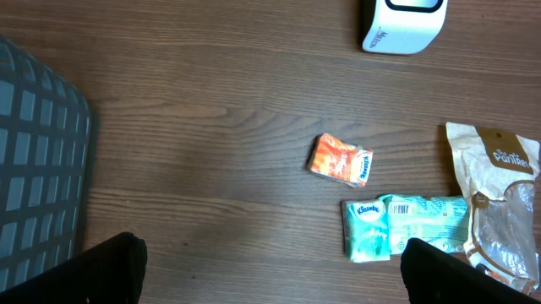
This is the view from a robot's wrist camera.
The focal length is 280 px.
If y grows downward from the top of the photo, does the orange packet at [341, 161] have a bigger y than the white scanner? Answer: yes
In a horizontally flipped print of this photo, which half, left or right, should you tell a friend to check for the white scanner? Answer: left
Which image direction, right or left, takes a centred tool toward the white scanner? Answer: right
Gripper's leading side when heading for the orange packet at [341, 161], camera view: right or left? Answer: right
